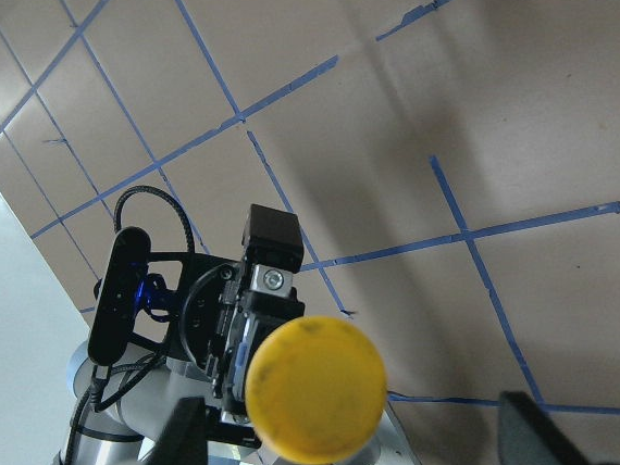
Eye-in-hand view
<question>Judging from the image, how far is the surface at [559, 264] from the surface at [616, 180]?</question>
<answer>approximately 109 millimetres</answer>
<question>What distance separates the surface at [431, 184] from the camera?</question>
<answer>approximately 563 millimetres</answer>
<question>please estimate depth for the surface at [616, 180]</question>
<answer>approximately 450 millimetres</answer>
<question>Estimate depth: the surface at [305, 49].</question>
<answer>approximately 571 millimetres</answer>
